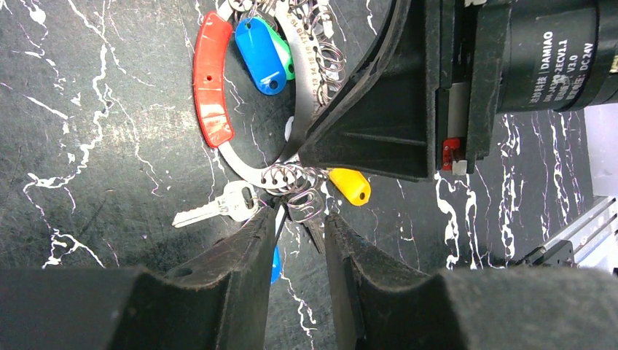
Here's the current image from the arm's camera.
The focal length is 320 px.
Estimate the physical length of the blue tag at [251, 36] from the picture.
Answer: 49 millimeters
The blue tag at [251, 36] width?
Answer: 21 millimeters
